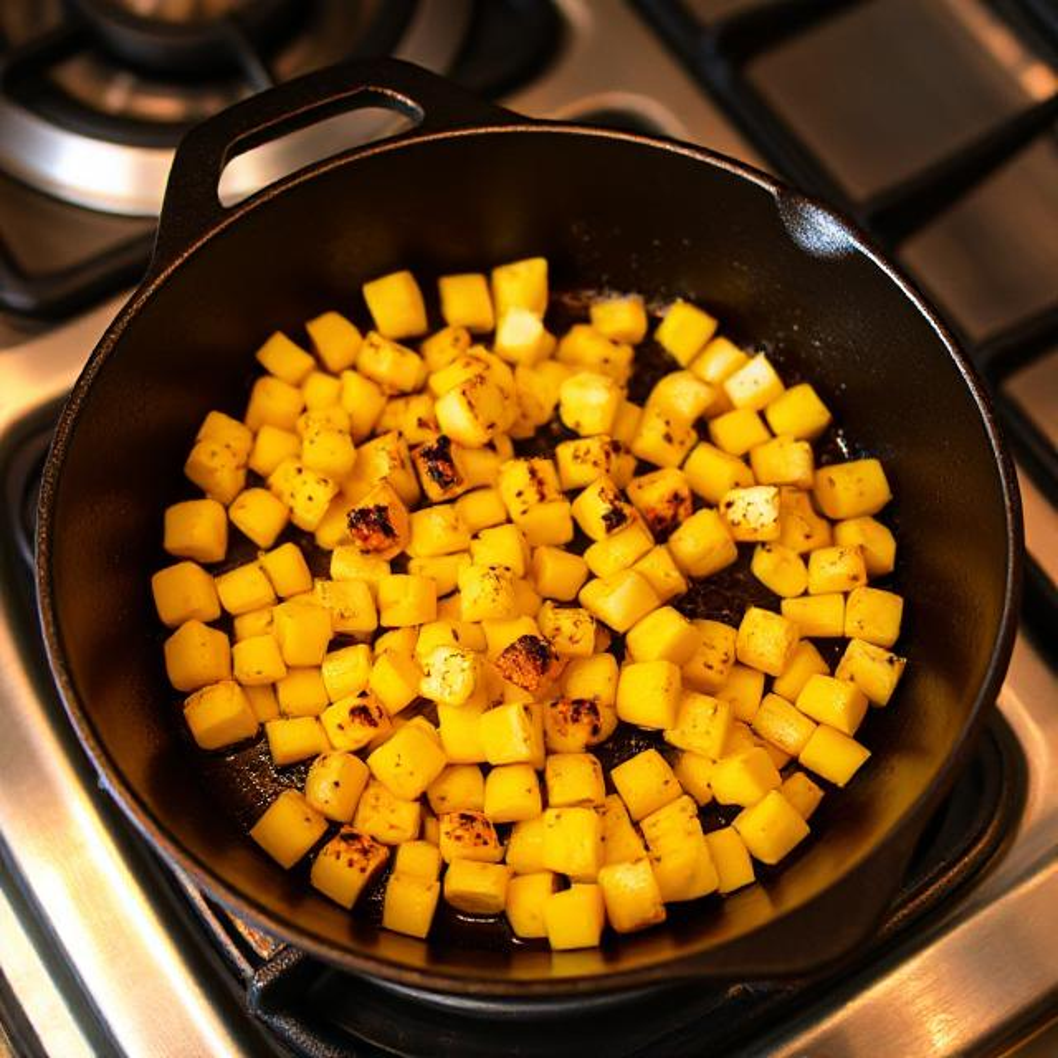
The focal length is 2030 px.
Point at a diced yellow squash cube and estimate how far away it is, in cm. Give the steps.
Pixel: (347, 865)
Edges: (323, 893), (372, 838)
Size in pixels = sqrt((372 - 323)^2 + (893 - 838)^2) = 74 px
Physical size: about 2.0 cm
Distance = focal length * physical size / size in pixels = 2030 * 2.0 / 74 = 54.9 cm
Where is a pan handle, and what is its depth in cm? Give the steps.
Pixel: (290, 118)
Edges: (167, 190), (442, 78)
Size in pixels = sqrt((442 - 167)^2 + (190 - 78)^2) = 297 px
Physical size: about 8.5 cm
Distance = focal length * physical size / size in pixels = 2030 * 8.5 / 297 = 58.1 cm
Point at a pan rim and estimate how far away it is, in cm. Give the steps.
Pixel: (453, 974)
Edges: (63, 703), (1009, 458)
Size in pixels = sqrt((1009 - 63)^2 + (703 - 458)^2) = 977 px
Physical size: about 24.3 cm
Distance = focal length * physical size / size in pixels = 2030 * 24.3 / 977 = 50.5 cm
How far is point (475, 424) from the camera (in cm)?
60.5
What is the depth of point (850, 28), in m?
0.706
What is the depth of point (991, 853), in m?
0.566
